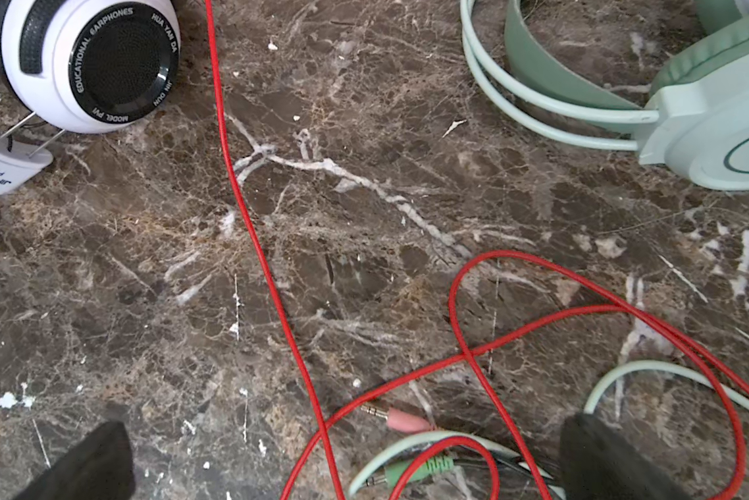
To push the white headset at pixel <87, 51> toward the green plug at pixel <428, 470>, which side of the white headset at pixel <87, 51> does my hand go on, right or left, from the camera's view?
left
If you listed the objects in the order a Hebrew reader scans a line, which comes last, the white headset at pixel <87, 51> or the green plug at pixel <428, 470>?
the white headset
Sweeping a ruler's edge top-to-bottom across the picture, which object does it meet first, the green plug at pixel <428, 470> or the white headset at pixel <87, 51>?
the white headset
